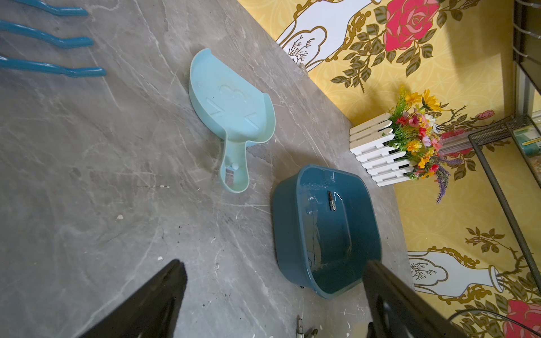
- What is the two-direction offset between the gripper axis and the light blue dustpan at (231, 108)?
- Move 0.063 metres to the left and 0.029 metres up.
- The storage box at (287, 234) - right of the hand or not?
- yep
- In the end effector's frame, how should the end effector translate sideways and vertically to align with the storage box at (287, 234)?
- The alignment correction needed for the storage box at (287, 234) in the gripper frame is 0.021 metres to the right and 0.106 metres down.
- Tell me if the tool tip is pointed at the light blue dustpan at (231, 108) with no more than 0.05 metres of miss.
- nope
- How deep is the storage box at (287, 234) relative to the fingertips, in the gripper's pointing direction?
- Approx. 0.125 metres.
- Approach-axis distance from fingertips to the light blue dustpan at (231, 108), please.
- Still 0.236 metres.
